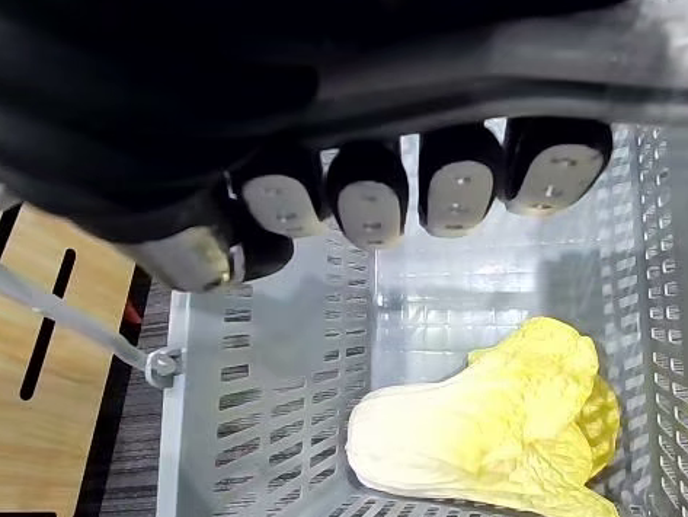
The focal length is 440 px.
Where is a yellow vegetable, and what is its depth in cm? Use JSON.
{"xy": [512, 433], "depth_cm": 28.8}
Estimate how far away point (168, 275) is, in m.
0.090
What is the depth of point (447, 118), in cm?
6.8
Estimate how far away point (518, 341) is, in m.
0.310
